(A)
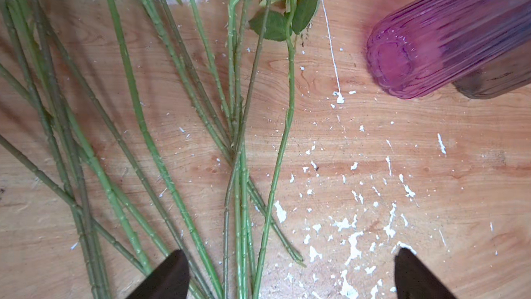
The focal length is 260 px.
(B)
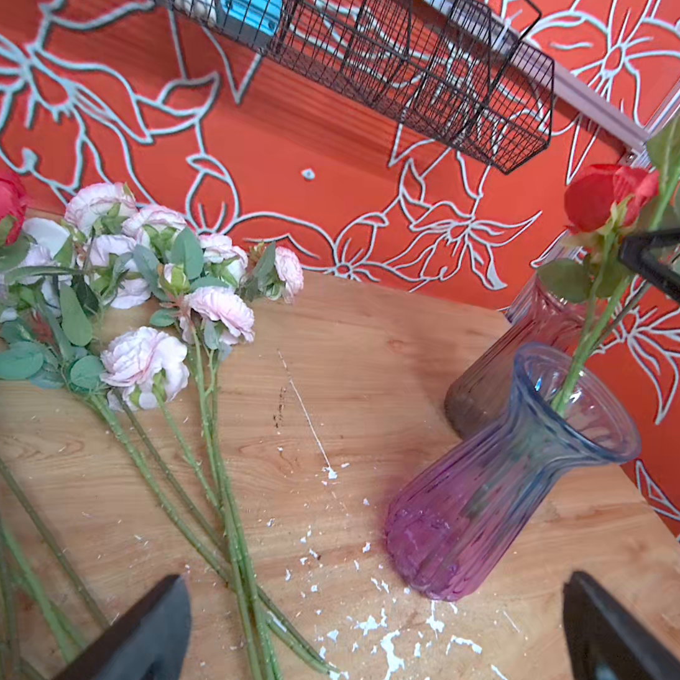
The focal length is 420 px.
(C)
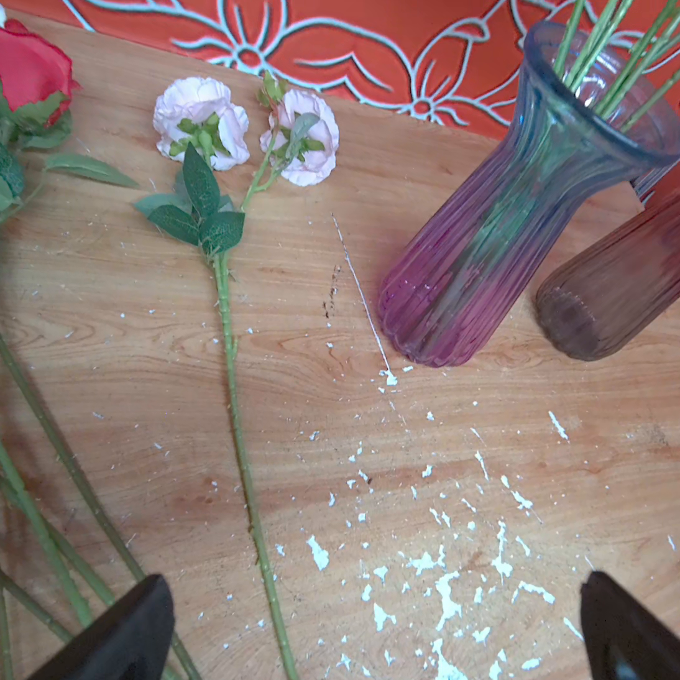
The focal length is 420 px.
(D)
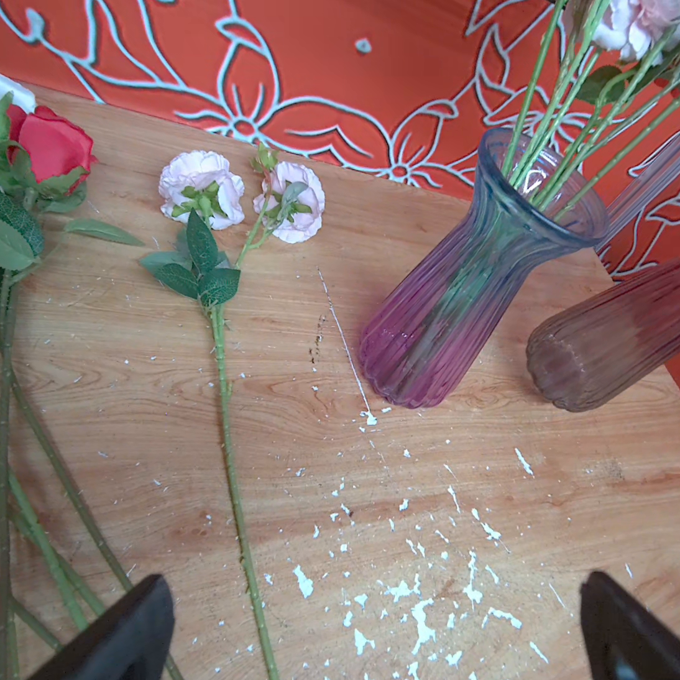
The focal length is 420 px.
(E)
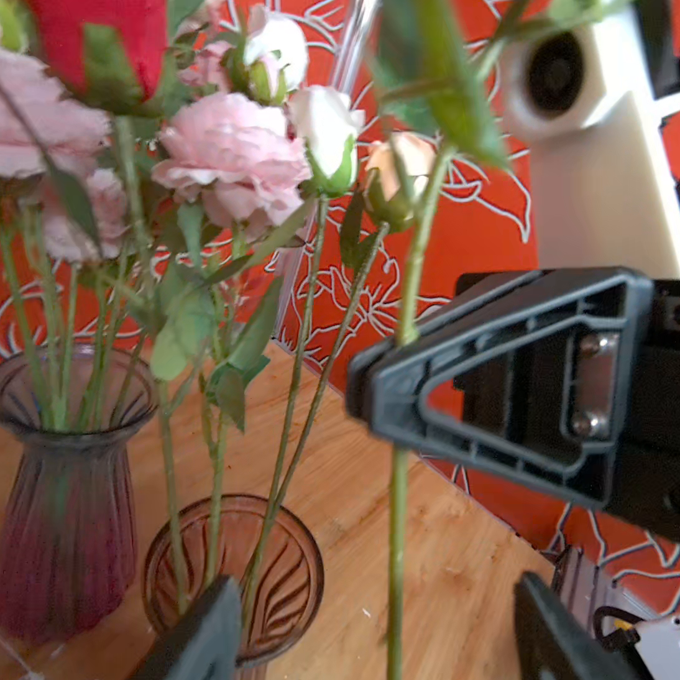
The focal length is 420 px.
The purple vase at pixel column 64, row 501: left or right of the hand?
Left.
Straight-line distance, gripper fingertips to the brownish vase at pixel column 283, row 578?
Approx. 7.6 inches.
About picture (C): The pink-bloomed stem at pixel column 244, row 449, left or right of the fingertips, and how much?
3.4 inches left.
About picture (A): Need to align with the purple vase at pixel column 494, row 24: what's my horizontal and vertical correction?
7.2 inches right and 2.1 inches up.
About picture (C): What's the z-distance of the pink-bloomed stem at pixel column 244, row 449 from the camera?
Approx. 11.2 inches.
